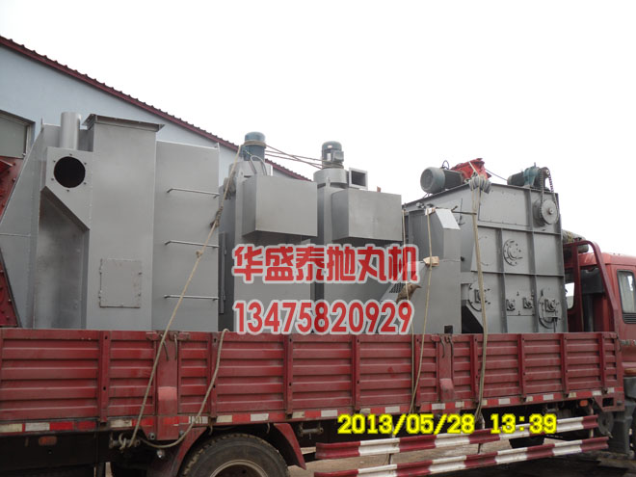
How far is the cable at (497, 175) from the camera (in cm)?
805.0
